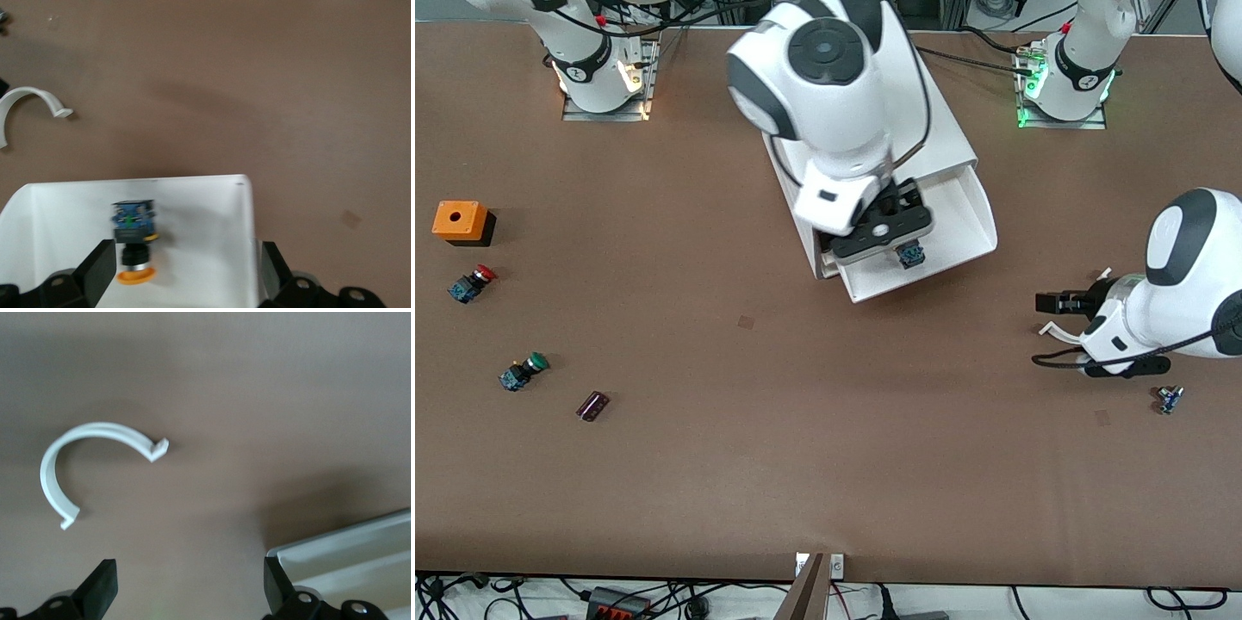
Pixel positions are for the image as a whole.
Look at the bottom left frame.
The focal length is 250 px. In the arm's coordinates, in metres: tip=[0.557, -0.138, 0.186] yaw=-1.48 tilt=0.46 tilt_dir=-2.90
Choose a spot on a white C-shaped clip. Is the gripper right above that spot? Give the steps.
White C-shaped clip: at (54, 454)
Going straight down, the gripper lands at: (187, 441)
Error right in the image ≈ -0.166 m
Error up in the image ≈ 0.000 m
Image right, in the arm's axes = (cos(yaw), sin(yaw)) = (cos(-1.48), sin(-1.48)) = (0.091, -0.996)
Image up, in the arm's axes = (-sin(yaw), cos(yaw)) = (0.996, 0.091)
Move = error right * image right + error up * image up = -0.166 * (0.091, -0.996) + 0.000 * (0.996, 0.091) = (-0.015, 0.165) m
Goal = tip + move = (0.557, -0.138) + (-0.015, 0.165) = (0.542, 0.027) m
Distance to move = sqrt((-0.015)^2 + 0.165^2) = 0.166 m
Lined up (within 0.02 m)? 0.166 >= 0.02, so no
